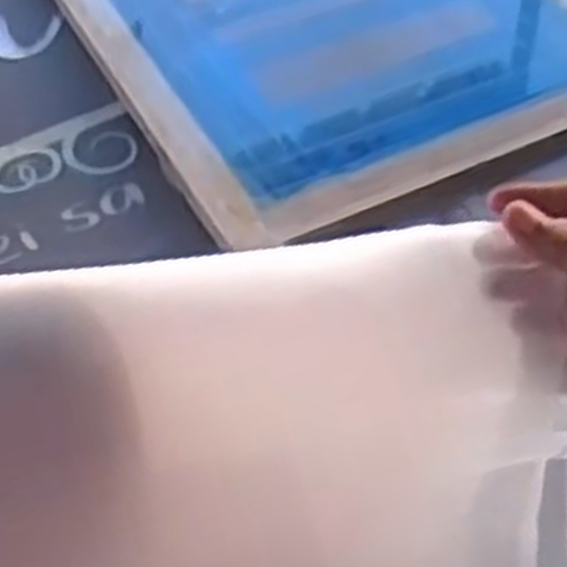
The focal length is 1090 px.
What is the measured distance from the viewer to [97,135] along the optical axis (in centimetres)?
107.5

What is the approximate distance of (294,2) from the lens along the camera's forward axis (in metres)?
1.162

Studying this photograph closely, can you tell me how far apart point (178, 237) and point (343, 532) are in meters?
0.382

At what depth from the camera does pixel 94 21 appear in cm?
114.1

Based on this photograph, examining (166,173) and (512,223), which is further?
(166,173)

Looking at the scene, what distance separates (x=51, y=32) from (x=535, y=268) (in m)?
0.796

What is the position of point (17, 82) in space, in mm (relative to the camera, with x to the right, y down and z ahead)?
(-270, -205, 1150)

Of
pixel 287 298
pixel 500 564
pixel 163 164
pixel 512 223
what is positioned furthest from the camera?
pixel 163 164

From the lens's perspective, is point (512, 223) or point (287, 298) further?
point (287, 298)

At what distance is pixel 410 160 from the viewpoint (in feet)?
3.201

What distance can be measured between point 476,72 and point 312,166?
0.201 metres

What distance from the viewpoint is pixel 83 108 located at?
1.120 metres

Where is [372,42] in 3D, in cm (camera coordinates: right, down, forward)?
(9.0, -24.1, 109.9)

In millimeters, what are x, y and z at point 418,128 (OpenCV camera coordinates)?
(125, -142, 998)

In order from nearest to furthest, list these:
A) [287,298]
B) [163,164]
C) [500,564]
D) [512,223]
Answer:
[512,223]
[287,298]
[500,564]
[163,164]

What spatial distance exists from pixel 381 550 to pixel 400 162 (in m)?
0.402

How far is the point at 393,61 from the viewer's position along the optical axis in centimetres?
107.0

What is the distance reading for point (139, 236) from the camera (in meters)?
0.986

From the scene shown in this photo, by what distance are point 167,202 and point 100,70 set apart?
0.186m

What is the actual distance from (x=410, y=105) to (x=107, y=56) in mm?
307

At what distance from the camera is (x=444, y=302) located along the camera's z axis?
57.2cm

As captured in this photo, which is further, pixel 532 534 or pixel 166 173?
pixel 166 173

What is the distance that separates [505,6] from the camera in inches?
43.70
